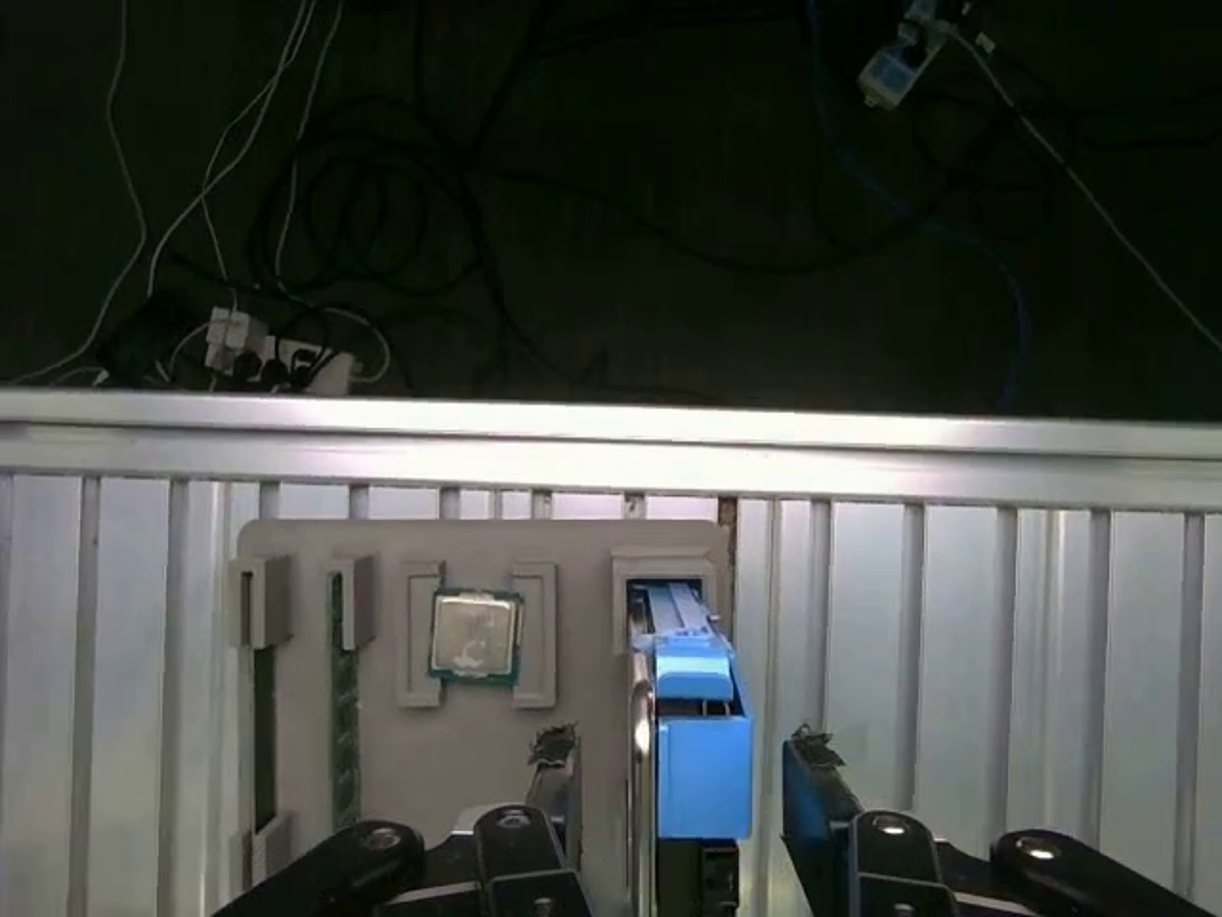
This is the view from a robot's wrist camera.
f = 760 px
* **the grey parts tray near 487,572 camera range:** 31 cm
* **3D dist the grey parts tray near 487,572 to the disk near 697,755:** 17 cm
* **the memory sticks near 340,715/the disk near 697,755 farther from lens:** the memory sticks
* **width of the processor chip near 472,635:** 4 cm
* **the processor chip near 472,635 camera range:** 30 cm
